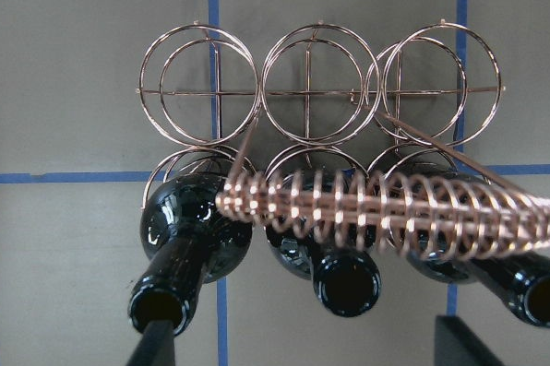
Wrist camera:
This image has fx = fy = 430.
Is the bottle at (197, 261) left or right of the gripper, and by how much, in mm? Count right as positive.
-47
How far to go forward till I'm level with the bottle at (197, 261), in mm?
47
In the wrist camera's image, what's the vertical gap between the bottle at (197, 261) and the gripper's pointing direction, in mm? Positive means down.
-8
